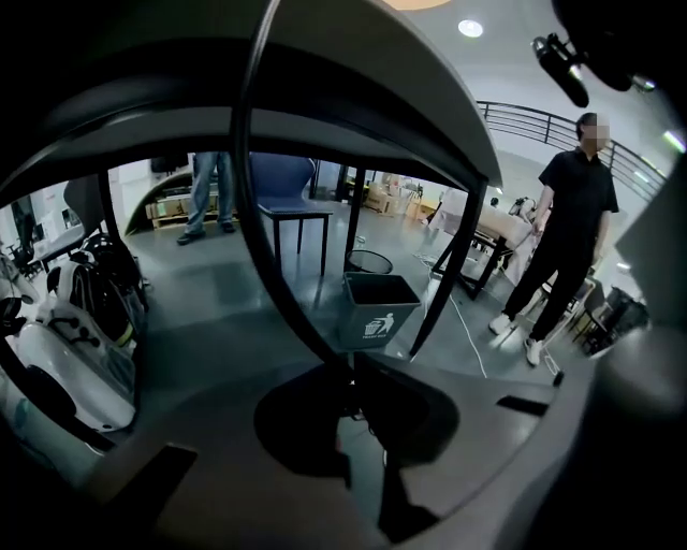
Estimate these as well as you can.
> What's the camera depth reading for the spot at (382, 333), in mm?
614 millimeters
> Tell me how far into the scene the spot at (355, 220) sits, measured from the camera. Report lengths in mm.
828 millimeters
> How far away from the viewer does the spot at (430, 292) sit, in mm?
1181 millimeters
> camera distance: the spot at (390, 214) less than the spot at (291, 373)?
no
